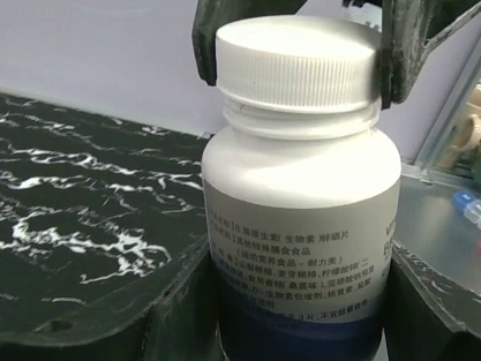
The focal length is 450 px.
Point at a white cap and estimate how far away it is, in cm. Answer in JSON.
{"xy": [301, 64], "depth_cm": 8.6}
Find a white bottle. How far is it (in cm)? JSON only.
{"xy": [301, 178], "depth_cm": 9.6}
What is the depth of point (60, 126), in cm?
65.2
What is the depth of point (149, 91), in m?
0.74
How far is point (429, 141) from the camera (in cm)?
80.4
